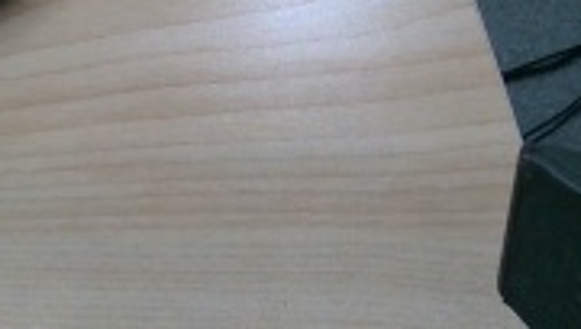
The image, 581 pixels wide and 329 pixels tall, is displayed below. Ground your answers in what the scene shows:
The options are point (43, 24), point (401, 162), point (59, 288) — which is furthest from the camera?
point (43, 24)

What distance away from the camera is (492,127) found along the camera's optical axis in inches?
6.31

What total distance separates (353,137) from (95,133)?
5.8cm

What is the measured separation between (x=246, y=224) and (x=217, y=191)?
10mm

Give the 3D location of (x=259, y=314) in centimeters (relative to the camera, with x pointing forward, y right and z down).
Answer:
(13.0, -0.6, 2.7)

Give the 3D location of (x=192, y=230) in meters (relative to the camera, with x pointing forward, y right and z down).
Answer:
(0.140, -0.020, 0.013)

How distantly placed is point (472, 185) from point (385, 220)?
20 millimetres

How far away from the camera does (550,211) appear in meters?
0.09

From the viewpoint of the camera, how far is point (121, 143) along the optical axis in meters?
0.15

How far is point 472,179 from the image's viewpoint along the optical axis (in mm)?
151

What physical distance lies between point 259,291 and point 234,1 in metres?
0.09

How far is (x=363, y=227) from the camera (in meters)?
0.14

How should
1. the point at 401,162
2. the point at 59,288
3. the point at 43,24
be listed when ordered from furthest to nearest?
the point at 43,24, the point at 401,162, the point at 59,288

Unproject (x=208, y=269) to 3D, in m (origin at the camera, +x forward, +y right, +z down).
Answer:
(0.135, -0.016, 0.020)

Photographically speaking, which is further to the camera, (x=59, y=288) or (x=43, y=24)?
(x=43, y=24)

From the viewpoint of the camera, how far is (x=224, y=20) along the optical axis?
18.0cm

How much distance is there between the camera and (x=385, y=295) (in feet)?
0.44

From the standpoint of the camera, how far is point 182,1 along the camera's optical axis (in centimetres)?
18.5

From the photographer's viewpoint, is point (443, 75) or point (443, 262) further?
point (443, 75)

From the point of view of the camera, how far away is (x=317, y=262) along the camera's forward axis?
0.451 feet

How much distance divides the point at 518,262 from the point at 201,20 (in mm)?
110

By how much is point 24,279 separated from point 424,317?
0.247 ft

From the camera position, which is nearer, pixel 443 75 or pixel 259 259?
pixel 259 259
